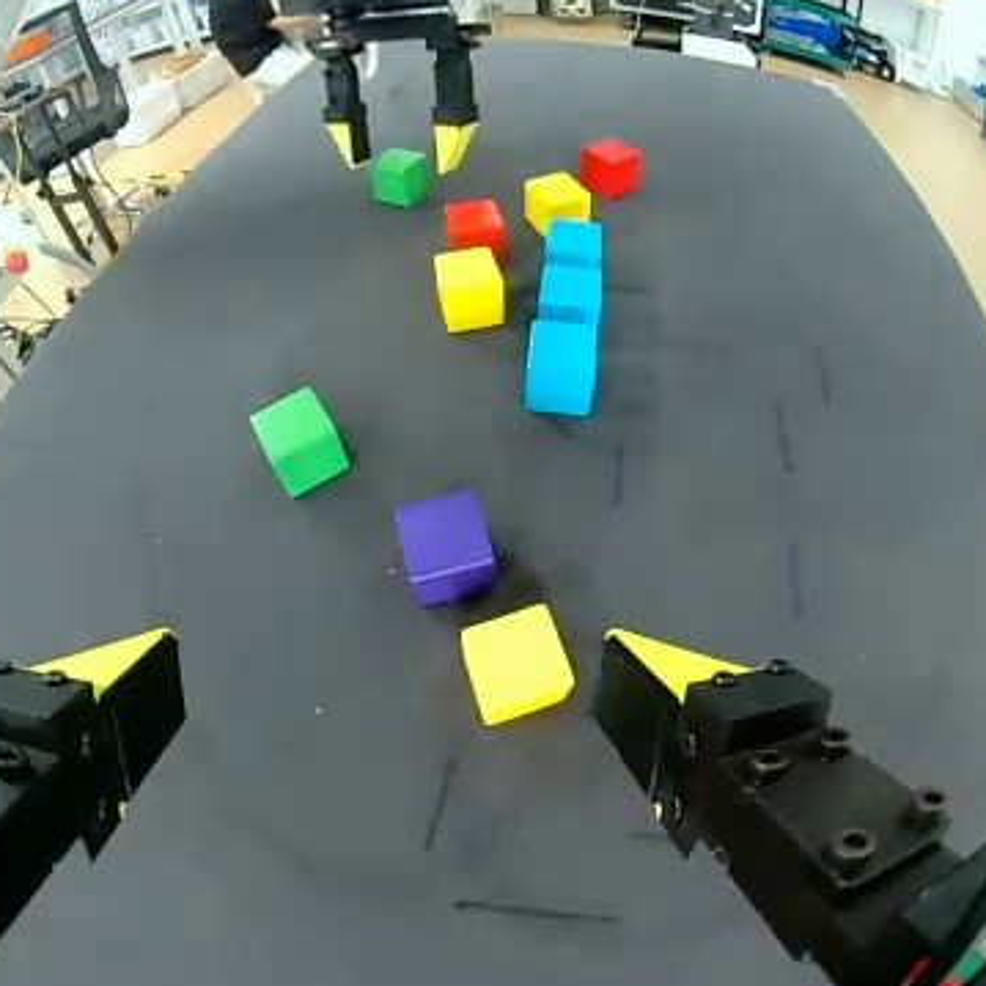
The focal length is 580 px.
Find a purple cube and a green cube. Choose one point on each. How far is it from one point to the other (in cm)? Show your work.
Purple cube: pixel (451, 558), depth: about 19.7 cm
Green cube: pixel (303, 449), depth: about 23.5 cm
Gap across the image: about 6.9 cm
Depth gap = 23.5 - 19.7 = 3.8 cm
Distance = sqrt(gap across the image^2 + depth gap^2) = sqrt(6.9^2 + 3.8^2) = 7.9 cm
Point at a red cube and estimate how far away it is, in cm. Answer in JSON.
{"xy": [608, 160], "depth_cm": 34.1}
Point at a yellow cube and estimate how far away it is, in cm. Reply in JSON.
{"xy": [517, 663], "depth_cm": 17.1}
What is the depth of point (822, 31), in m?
2.465
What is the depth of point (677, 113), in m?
0.441
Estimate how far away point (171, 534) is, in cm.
25.1
